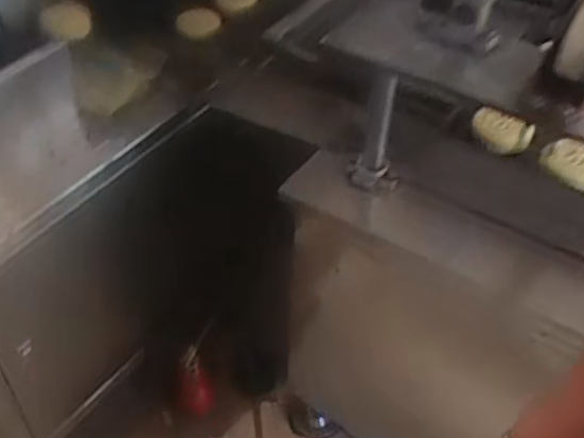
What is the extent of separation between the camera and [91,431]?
1248 millimetres

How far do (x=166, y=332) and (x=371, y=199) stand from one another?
1.004 metres

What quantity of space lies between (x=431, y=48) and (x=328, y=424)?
855 mm

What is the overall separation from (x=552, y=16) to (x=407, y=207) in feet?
1.387

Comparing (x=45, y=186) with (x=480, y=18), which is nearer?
(x=480, y=18)

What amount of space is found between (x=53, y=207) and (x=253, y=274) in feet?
2.544

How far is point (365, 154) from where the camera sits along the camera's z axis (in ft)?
2.963

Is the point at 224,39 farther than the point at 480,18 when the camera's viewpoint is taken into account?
Yes

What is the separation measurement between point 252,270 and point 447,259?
2.444 feet

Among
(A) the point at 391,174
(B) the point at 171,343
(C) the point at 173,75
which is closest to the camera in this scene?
(A) the point at 391,174

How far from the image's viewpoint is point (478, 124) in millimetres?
886

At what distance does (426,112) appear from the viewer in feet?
3.075

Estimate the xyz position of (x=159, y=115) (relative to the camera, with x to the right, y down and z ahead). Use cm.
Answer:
(-21.1, -16.4, 110.0)

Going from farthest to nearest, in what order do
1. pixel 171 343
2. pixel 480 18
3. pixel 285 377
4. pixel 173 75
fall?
1. pixel 171 343
2. pixel 285 377
3. pixel 173 75
4. pixel 480 18

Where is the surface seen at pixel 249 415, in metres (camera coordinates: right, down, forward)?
(-0.084, 0.387, 1.353)

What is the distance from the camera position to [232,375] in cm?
148.8

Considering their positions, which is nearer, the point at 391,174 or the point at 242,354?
the point at 391,174

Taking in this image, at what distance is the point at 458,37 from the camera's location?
710 millimetres

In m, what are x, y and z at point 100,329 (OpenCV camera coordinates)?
(-0.465, 0.267, 1.642)

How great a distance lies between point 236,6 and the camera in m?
1.254

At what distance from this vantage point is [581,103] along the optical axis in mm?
629

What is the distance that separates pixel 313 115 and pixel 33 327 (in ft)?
3.115

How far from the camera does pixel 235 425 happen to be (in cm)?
133.9
